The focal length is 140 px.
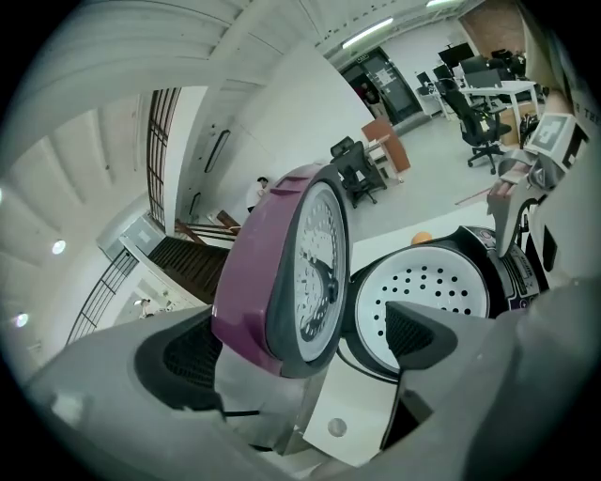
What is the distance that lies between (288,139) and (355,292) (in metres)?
2.85

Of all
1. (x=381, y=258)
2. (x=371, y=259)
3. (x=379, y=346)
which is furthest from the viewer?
(x=371, y=259)

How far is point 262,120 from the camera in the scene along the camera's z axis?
7.142 feet

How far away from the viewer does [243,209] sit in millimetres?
3854

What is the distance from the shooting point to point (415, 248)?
24.9 centimetres

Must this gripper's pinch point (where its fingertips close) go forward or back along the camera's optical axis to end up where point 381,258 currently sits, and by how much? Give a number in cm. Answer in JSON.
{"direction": "forward", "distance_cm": 18.9}

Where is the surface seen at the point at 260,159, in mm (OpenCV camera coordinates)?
(-899, -1635, 2741)

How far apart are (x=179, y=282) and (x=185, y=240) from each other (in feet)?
8.77

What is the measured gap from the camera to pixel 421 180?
1.63m

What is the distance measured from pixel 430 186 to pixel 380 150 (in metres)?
0.87

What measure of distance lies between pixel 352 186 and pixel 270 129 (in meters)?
1.87

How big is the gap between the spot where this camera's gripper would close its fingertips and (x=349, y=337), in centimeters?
19.9

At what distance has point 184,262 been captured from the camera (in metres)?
3.01

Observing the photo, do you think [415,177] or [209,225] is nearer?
[415,177]

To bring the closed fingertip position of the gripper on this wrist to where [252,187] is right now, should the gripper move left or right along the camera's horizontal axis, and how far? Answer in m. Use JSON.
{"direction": "left", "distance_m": 1.215}

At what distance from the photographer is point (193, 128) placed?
1.37 m

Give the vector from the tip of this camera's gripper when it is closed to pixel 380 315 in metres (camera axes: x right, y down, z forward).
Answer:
(0.154, 0.112, 0.138)

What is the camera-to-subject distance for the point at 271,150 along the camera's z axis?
8.428ft

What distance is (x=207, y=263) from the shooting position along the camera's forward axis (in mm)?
3021

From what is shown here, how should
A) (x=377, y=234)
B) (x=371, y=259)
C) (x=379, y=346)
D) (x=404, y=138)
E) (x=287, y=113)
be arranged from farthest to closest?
(x=404, y=138), (x=287, y=113), (x=377, y=234), (x=371, y=259), (x=379, y=346)

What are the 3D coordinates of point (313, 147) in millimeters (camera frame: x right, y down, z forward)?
(193, -1618, 2358)

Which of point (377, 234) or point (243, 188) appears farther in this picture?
point (243, 188)

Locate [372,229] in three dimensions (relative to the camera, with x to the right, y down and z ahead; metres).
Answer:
(0.927, -0.079, 1.770)

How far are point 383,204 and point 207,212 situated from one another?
5180mm

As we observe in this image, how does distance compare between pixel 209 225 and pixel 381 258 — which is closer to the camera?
pixel 381 258

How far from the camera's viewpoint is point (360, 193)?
93.91 inches

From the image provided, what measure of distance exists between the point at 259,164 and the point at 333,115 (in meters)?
1.79
